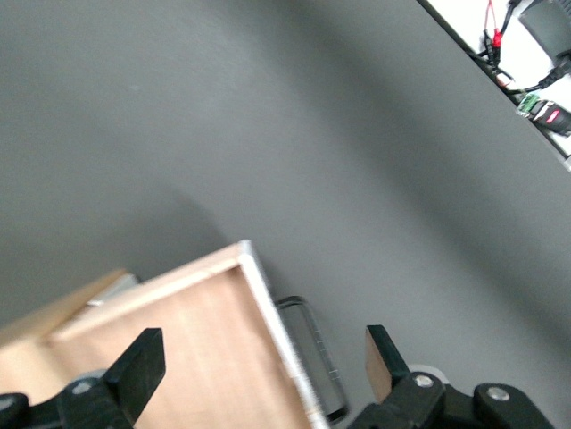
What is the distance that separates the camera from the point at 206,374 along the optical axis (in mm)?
421

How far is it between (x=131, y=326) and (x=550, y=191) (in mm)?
619

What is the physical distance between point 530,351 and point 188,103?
0.66 metres

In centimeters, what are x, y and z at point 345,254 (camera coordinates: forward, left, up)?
(52.3, -8.7, -5.4)

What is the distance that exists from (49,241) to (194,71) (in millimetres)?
323

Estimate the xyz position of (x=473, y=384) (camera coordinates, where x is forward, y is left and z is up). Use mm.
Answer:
(570, -308, -276)

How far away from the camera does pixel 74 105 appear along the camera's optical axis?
0.47 m

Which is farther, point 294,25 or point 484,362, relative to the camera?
point 484,362

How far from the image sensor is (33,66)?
460 mm

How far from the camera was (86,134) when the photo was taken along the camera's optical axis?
1.568 feet

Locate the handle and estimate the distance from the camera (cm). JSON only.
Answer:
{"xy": [324, 351], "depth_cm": 54.7}

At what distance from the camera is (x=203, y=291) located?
0.41 m

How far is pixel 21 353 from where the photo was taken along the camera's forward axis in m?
0.30

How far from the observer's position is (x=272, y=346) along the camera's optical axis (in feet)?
1.39

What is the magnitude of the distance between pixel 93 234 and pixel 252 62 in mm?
336

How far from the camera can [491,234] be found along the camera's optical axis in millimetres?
529

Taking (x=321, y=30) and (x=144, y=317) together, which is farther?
(x=321, y=30)

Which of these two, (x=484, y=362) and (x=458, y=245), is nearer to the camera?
(x=458, y=245)
